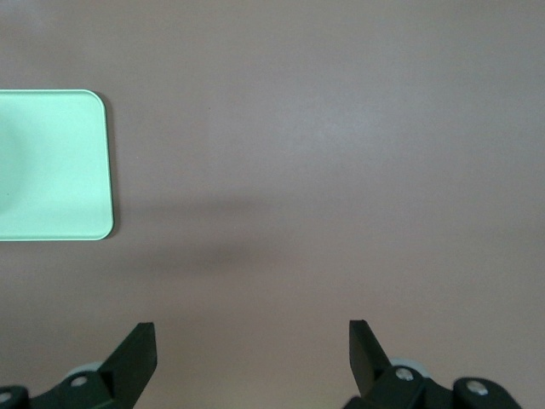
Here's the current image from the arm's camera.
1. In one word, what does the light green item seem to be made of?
Plastic
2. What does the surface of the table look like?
It is a plain, smooth greyish-brown with soft shadows and faint reflections.
3. How far back from the lens is the tray near <51, 162>?
Somewhere near 583 mm.
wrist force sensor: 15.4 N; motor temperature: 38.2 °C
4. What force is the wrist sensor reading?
15.4 N
5. Find the distance between point <226, 137> and the camera.
Estimated at 581 mm.
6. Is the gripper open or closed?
It is open.
